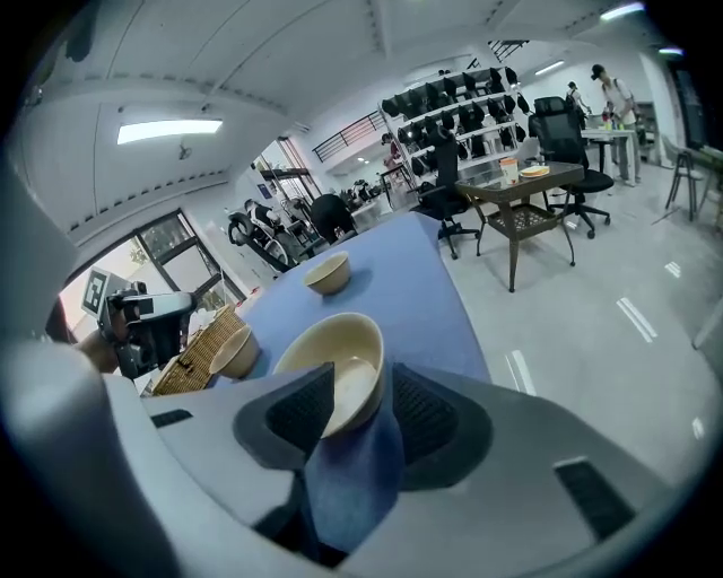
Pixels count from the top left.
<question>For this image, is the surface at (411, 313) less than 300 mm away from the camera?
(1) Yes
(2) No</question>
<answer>1</answer>
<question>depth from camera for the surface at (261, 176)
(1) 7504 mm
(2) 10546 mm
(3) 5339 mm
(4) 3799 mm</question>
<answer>4</answer>
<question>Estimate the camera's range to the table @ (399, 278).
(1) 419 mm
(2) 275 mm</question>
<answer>2</answer>
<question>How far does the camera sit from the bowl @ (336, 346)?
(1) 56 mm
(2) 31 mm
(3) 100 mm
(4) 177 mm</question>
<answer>4</answer>
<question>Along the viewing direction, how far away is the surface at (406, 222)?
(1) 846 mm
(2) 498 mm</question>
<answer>2</answer>
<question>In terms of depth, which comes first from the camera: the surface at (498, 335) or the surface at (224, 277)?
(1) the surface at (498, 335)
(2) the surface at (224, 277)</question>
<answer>1</answer>
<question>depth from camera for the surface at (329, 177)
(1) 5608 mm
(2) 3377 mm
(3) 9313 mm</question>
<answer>1</answer>
